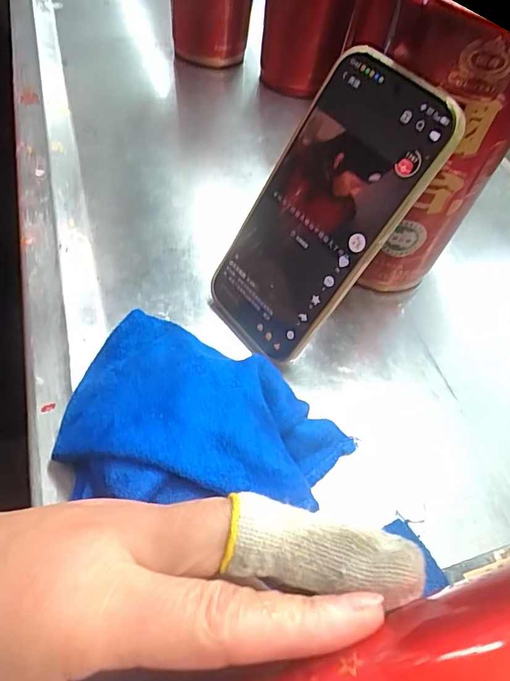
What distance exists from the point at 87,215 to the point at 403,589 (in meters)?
0.310

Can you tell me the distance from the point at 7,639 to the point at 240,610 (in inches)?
2.29

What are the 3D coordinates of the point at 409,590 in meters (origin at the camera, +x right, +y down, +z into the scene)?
(0.045, 0.073, 0.143)

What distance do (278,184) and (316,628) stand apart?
0.214 m

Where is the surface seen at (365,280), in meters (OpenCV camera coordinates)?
(0.072, -0.039, 0.316)

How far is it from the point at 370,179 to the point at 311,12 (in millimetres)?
284

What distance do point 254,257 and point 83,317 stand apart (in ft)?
0.357

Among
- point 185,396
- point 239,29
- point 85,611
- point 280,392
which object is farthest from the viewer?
point 239,29

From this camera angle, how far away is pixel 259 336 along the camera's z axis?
0.950 feet

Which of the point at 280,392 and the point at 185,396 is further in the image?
the point at 280,392

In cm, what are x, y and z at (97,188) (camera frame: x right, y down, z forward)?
(-11.8, -11.4, 36.3)

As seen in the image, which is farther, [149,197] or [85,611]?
[149,197]

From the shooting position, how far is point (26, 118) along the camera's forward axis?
39.1 centimetres

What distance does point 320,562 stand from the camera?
5.46 inches

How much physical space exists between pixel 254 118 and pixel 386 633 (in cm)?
41.9

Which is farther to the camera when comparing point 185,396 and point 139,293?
point 139,293

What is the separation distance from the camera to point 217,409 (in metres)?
0.219

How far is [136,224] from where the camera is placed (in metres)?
0.347

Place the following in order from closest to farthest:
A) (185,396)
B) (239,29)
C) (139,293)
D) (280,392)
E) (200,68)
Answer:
1. (185,396)
2. (280,392)
3. (139,293)
4. (200,68)
5. (239,29)

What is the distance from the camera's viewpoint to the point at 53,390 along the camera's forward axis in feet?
0.854

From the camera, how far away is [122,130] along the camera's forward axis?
16.60 inches

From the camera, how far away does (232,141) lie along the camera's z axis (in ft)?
1.373

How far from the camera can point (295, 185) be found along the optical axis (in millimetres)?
259
